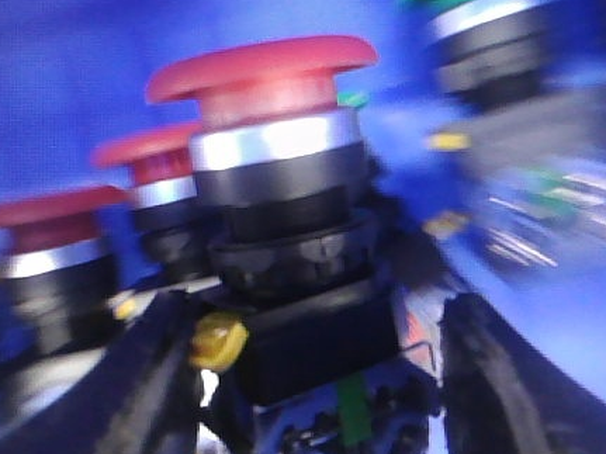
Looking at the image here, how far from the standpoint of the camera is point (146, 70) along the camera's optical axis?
0.638 ft

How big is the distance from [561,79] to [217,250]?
0.095 metres

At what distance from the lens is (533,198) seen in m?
0.159

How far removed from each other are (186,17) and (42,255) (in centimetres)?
7.6

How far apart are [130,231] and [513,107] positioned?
0.099 meters

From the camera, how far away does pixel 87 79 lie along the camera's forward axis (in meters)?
0.196

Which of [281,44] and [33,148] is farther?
[33,148]

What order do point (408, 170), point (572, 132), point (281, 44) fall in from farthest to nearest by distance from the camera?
1. point (408, 170)
2. point (572, 132)
3. point (281, 44)

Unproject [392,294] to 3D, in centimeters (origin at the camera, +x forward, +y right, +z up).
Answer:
(11.4, 1.5, -1.1)

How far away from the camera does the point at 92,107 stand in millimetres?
197

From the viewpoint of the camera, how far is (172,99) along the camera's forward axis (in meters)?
0.113

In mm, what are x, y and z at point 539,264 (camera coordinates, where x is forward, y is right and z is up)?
(162, 55, -9)

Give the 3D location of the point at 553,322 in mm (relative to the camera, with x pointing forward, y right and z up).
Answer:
(187, 67, -26)

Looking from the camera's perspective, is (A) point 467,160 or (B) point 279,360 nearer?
(B) point 279,360

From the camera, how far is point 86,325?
0.557 ft

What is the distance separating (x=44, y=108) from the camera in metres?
0.197

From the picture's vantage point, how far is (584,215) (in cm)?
15.8

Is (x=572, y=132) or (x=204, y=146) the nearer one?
(x=204, y=146)

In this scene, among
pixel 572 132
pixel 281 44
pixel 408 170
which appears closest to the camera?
pixel 281 44

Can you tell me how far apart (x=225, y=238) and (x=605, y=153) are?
0.303ft

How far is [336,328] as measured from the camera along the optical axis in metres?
0.110

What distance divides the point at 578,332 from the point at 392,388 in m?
0.094

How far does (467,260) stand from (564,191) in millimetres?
30
